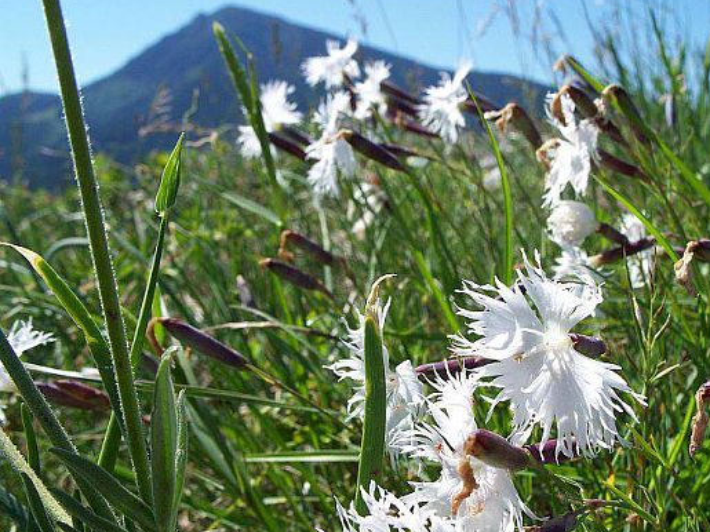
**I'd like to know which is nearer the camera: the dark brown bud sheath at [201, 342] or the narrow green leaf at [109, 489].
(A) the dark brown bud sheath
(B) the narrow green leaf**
(B)

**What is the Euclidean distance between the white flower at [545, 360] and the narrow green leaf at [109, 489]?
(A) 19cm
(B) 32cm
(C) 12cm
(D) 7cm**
(D)

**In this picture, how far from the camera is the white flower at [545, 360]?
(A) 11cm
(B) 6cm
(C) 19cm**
(C)

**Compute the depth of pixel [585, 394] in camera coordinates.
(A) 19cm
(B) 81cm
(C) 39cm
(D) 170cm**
(A)

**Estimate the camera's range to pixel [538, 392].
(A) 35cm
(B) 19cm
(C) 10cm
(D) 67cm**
(B)

